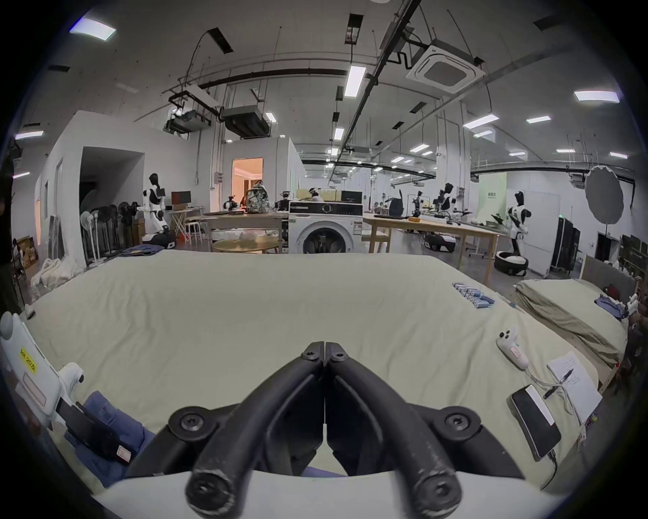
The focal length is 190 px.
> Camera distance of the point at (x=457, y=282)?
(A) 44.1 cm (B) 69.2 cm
B
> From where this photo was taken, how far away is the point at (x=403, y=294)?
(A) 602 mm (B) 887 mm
A
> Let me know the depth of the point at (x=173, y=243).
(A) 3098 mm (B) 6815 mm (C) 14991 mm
A
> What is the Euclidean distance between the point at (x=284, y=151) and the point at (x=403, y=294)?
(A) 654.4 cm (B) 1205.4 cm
A
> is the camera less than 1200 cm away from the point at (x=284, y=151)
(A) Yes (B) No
A
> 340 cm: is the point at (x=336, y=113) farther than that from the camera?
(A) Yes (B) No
A
